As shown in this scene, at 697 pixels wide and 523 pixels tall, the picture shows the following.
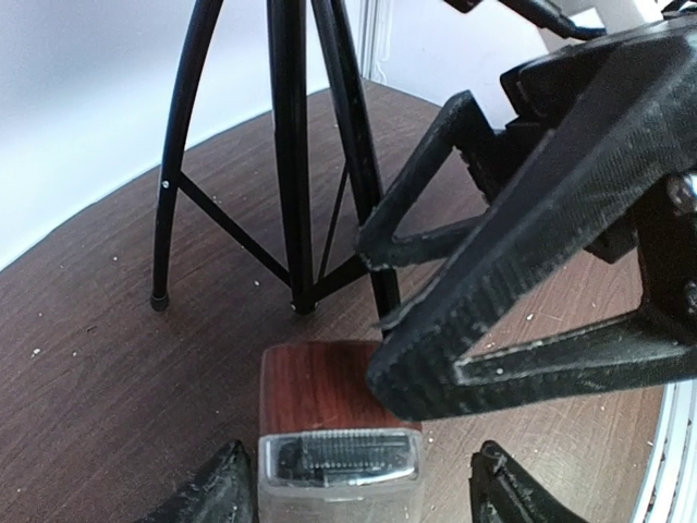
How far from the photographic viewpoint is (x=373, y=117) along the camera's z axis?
0.592 meters

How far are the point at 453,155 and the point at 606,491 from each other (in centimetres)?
47.8

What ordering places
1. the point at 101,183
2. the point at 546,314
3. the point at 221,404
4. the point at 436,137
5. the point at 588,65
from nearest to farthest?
the point at 588,65, the point at 436,137, the point at 221,404, the point at 546,314, the point at 101,183

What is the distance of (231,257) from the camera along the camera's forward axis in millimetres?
367

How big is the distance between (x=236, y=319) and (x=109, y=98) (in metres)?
0.362

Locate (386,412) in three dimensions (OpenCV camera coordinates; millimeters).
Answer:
(6, 31, 79)

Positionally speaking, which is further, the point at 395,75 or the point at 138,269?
the point at 395,75

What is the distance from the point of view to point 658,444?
248 mm

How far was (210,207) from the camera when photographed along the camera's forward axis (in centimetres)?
24.0

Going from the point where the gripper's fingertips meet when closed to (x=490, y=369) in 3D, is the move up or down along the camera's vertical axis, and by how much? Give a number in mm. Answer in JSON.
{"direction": "up", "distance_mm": 35}

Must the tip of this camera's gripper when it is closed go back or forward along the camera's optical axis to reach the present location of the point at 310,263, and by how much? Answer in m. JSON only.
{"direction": "forward", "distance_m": 0.183}

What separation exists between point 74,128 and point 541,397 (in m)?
0.548

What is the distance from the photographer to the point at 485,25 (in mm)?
539

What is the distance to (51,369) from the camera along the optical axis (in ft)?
0.854

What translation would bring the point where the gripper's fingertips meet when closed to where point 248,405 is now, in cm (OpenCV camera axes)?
(-8.7, 5.2, 17.6)

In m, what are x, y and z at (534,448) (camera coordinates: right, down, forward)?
(0.145, 0.144, 0.255)

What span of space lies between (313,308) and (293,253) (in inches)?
2.98

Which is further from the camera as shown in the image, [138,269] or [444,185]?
[444,185]

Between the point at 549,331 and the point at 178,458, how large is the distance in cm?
35.3

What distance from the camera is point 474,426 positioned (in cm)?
26.8

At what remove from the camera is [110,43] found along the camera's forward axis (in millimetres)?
336

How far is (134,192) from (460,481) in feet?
1.662

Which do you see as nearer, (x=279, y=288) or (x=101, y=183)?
(x=279, y=288)

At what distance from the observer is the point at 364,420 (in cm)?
7.7

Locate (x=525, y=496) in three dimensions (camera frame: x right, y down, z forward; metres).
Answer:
(0.036, 0.047, 0.063)

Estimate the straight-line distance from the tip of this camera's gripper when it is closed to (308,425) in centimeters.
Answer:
2.9

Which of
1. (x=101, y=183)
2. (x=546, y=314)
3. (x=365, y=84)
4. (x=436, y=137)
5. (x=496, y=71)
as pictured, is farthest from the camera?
(x=365, y=84)
